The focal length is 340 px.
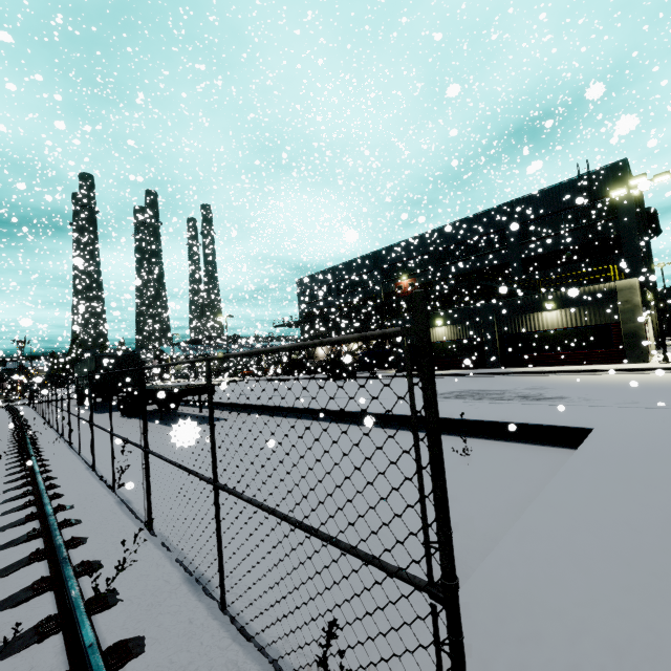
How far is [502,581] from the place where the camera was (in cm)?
263

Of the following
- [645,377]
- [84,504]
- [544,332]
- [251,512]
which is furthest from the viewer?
[544,332]

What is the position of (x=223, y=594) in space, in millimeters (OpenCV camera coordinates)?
(-881, 2048, 2648)

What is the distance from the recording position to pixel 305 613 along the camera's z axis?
2.66 m

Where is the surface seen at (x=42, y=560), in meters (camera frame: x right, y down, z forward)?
(-3.16, 2.42, 3.61)

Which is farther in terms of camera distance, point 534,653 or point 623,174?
point 623,174

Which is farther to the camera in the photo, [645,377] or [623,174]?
[623,174]

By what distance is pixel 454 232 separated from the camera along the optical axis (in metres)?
35.4

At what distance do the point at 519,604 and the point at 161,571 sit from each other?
3.13 meters

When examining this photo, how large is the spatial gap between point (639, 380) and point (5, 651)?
64.4 ft

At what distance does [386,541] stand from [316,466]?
3.45 m

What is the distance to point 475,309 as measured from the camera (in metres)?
26.0

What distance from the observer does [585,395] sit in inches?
469

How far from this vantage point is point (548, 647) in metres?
2.03

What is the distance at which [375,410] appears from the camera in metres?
11.1

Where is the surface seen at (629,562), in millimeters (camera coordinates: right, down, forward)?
(2373, 1831, 2707)

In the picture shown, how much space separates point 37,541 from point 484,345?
2602 cm

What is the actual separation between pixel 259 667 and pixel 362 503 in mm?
3207

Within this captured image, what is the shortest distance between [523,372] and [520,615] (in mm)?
20941

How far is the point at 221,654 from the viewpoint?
2.27m

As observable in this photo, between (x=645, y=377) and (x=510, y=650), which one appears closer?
(x=510, y=650)

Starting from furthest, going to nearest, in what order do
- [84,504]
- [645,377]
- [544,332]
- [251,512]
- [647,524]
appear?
[544,332]
[645,377]
[84,504]
[251,512]
[647,524]

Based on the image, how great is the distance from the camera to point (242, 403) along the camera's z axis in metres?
16.9
